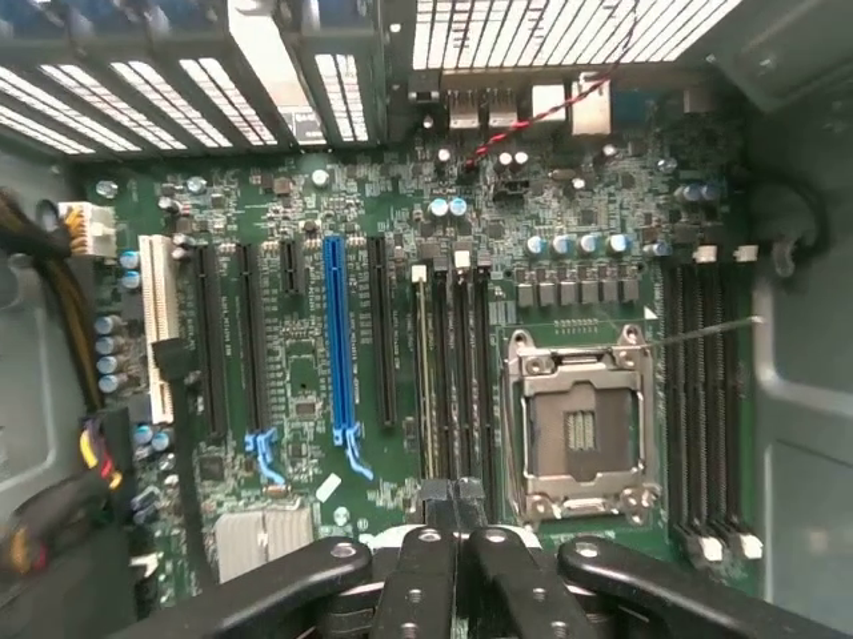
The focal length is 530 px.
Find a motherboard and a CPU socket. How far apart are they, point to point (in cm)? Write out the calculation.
Motherboard: pixel (397, 318), depth: about 25.5 cm
CPU socket: pixel (579, 412), depth: about 25.9 cm
Gap in the image plane: about 10.0 cm
Depth gap = 25.9 - 25.5 = 0.4 cm
Straight-line distance = sqrt(gap in the image plane^2 + depth gap^2) = sqrt(10.0^2 + 0.4^2) = 10.0 cm
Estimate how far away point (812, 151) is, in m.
0.223
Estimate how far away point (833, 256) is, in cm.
22.0
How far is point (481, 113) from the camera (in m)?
0.242
